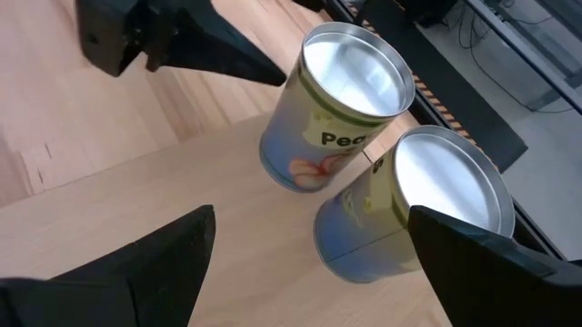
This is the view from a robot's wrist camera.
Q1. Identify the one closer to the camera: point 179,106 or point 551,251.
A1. Point 179,106

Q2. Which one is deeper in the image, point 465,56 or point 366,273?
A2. Point 465,56

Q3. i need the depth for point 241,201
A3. 20.7 cm

